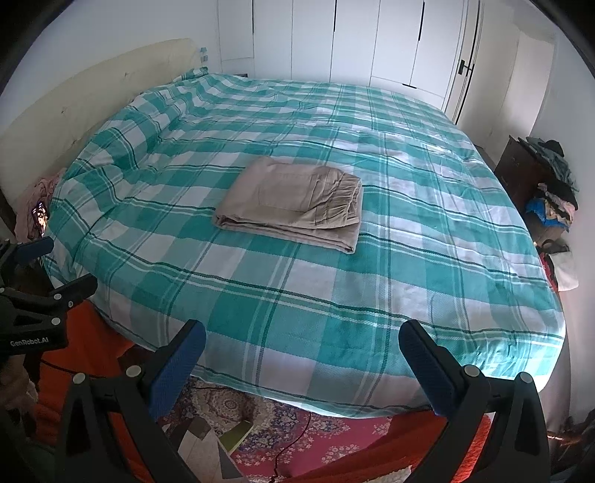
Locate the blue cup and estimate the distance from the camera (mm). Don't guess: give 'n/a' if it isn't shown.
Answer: n/a
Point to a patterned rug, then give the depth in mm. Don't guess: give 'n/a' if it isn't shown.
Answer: (260, 420), 596 mm
